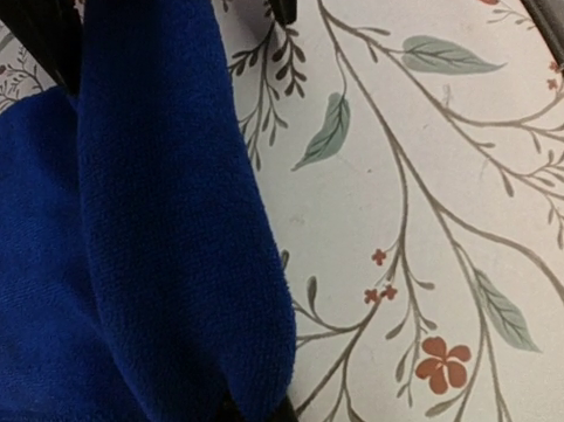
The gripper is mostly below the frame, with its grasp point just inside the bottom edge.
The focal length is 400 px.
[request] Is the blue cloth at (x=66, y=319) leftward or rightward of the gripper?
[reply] left
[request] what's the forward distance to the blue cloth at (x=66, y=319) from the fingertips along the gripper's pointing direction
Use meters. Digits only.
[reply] 0.03
